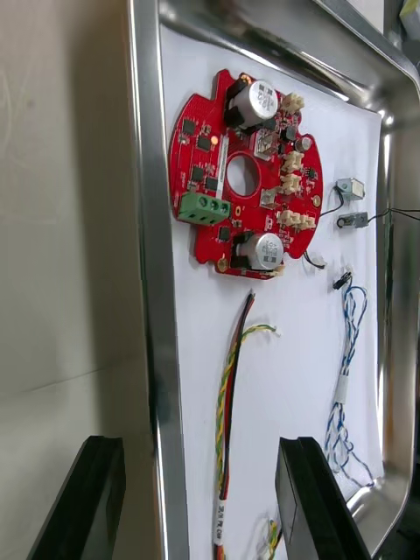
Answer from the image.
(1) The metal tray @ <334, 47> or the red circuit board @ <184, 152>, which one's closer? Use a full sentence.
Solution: Depth-wise, of the red circuit board @ <184, 152> and the metal tray @ <334, 47>, the nearer is the red circuit board.
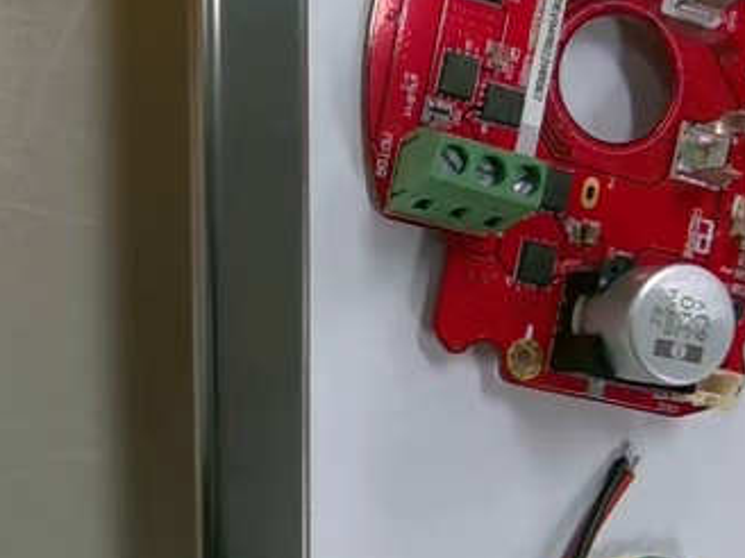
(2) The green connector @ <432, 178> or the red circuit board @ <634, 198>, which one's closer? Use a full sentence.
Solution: Depth-wise, of the red circuit board @ <634, 198> and the green connector @ <432, 178>, the nearer is the green connector.
